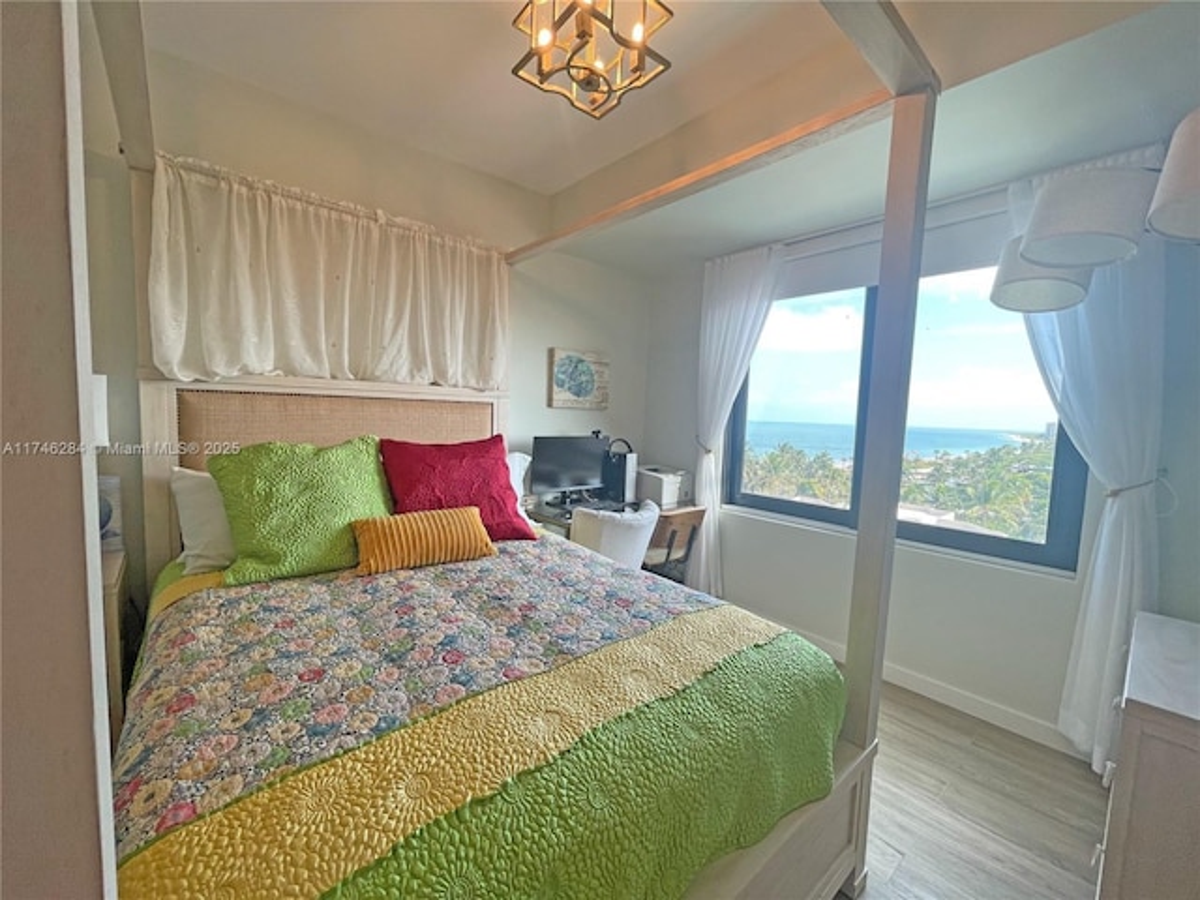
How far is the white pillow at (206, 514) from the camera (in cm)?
173.1
